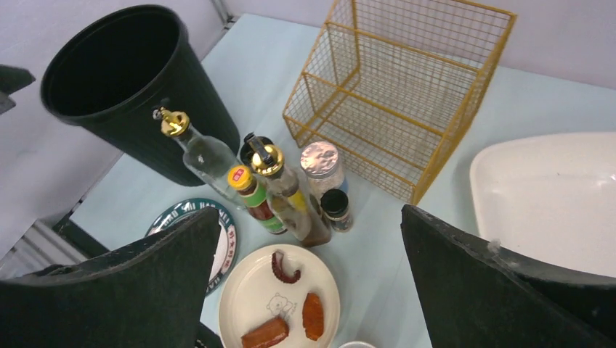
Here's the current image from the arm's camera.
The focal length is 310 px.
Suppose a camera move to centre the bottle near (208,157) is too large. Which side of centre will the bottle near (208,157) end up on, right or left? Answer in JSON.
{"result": "right"}
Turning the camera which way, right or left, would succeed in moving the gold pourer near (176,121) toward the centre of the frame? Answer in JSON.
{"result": "left"}
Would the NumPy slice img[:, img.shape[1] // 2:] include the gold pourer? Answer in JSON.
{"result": "no"}
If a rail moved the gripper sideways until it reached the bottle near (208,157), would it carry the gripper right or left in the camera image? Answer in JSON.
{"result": "left"}
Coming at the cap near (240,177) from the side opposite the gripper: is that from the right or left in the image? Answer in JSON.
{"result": "left"}
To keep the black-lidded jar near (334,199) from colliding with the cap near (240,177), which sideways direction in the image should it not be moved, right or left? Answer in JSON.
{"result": "left"}
